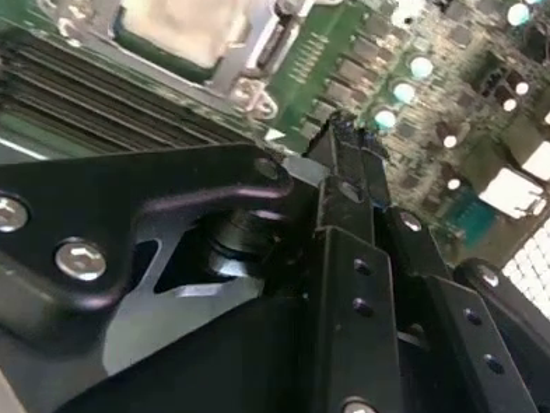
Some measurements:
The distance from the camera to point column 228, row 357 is 7 cm.
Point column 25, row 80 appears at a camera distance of 23 cm.
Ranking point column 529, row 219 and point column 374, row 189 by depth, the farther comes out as point column 529, row 219.
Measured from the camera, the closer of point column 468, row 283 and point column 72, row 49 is point column 468, row 283.
